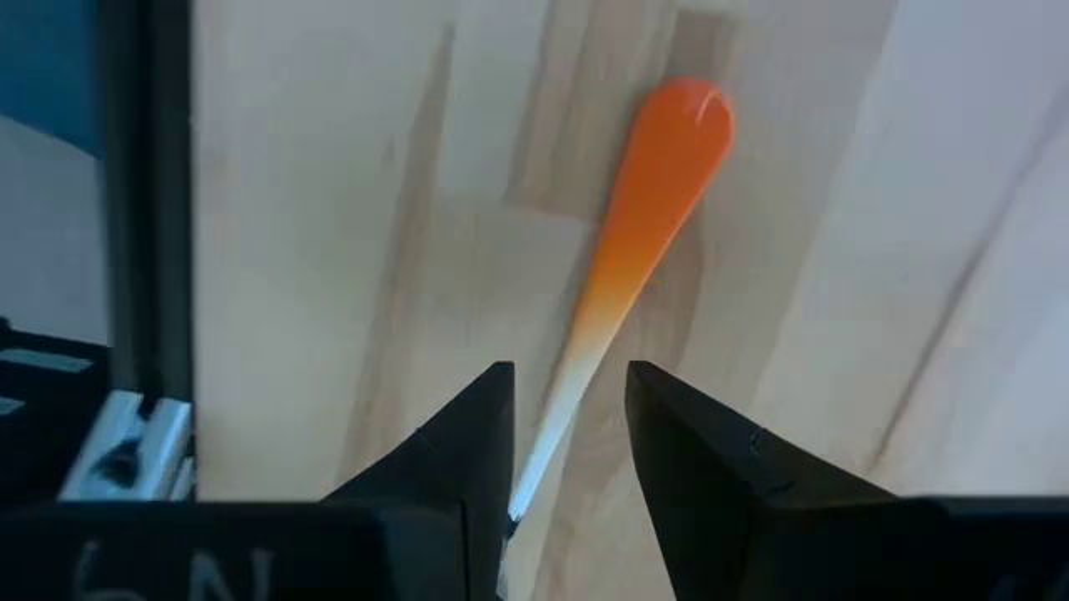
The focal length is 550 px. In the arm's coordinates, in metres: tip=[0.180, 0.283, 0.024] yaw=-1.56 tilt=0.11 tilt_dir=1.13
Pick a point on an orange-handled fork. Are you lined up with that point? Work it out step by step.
Orange-handled fork: pixel (643, 199)
Spot straight below the gripper: (584, 340)
Error right in the image ~ 0.012 m
Error up in the image ~ 0.034 m
Image right, in the arm's axes = (cos(yaw), sin(yaw)) = (cos(-1.56), sin(-1.56)) = (0.011, -1.000)
Image up, in the arm's axes = (-sin(yaw), cos(yaw)) = (1.000, 0.011)
Move = error right * image right + error up * image up = 0.012 * (0.011, -1.000) + 0.034 * (1.000, 0.011) = (0.034, -0.012) m
New position = tip + move = (0.180, 0.283) + (0.034, -0.012) = (0.214, 0.271) m
Distance to move = sqrt(0.034**2 + (-0.012)**2) = 0.036 m
Lined up (within 0.02 m)? 0.036 >= 0.02, so no
